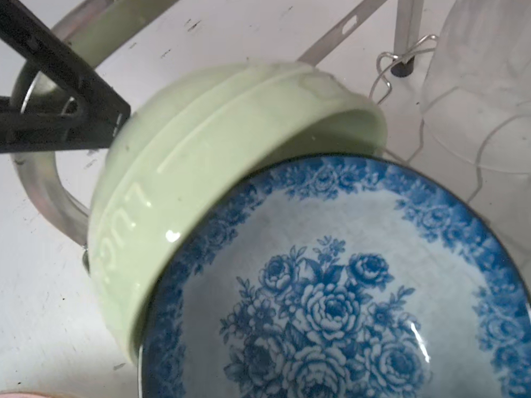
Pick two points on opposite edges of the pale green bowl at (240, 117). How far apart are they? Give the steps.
Actual size ~ 8.4 cm
Edges: (91, 275), (325, 73)
Size in pixels = sqrt((325 - 91)**2 + (275 - 73)**2) = 309 px
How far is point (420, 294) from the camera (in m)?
0.13
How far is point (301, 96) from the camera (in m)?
0.10
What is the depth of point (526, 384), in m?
0.11
